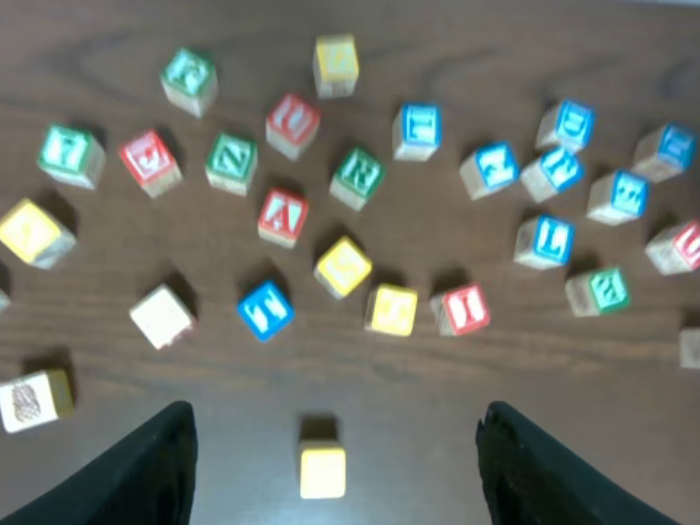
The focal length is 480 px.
Imagine a barrier running down the left edge of the frame. Which would be nearer to it sideways, the blue-lettered cube at (x=264, y=308) or the white blue-L cube at (x=416, y=126)?
A) the blue-lettered cube
B) the white blue-L cube
A
Approaching the blue-lettered cube at (x=264, y=308) to sweep it apart from the white blue-L cube at (x=416, y=126): come at it from the right or left, in camera terms?
A) left
B) right
B
